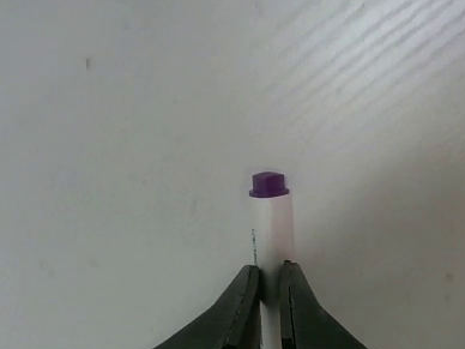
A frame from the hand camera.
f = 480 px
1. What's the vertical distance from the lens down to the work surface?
The camera is at 14.7 cm.
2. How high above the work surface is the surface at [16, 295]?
It's 0.0 cm up.
